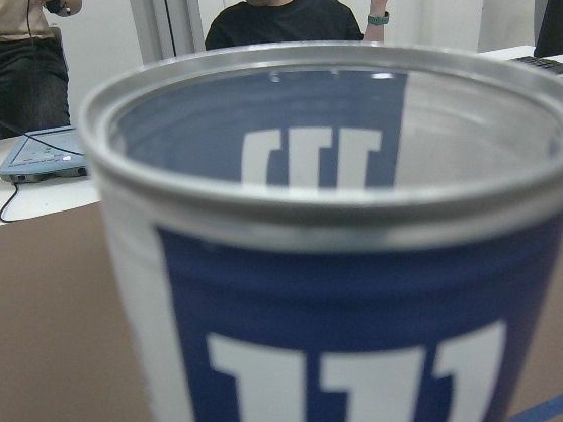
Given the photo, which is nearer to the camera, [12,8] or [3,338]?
[3,338]

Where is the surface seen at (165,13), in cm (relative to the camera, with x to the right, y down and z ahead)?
(-11.0, -18.8, 45.1)

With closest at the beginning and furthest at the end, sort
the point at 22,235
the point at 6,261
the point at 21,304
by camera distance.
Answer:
the point at 21,304 → the point at 6,261 → the point at 22,235

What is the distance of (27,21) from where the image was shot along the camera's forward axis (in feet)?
4.54

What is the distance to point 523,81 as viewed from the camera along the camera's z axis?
21.2cm

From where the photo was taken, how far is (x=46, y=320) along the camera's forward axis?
1.192 ft

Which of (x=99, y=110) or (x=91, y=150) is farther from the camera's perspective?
(x=99, y=110)

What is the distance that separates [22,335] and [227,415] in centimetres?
28.1

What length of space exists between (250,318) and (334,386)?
32 mm

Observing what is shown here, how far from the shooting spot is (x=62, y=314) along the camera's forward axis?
36.9 cm

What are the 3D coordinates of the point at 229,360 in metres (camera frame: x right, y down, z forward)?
(-0.015, 0.042, 0.131)

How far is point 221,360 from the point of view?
13.2cm

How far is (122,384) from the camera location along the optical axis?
0.30m

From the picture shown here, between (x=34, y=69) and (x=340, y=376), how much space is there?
1.44m

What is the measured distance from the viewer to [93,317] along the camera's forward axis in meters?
0.36

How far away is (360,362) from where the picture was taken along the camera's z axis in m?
0.13

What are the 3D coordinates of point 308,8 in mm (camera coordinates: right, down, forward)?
(83, -628, 1466)

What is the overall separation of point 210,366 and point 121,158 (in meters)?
0.07

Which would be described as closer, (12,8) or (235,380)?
(235,380)

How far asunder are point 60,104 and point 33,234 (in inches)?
37.98

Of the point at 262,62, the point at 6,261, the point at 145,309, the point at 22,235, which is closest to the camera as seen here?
the point at 145,309

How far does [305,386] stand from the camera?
0.13 m
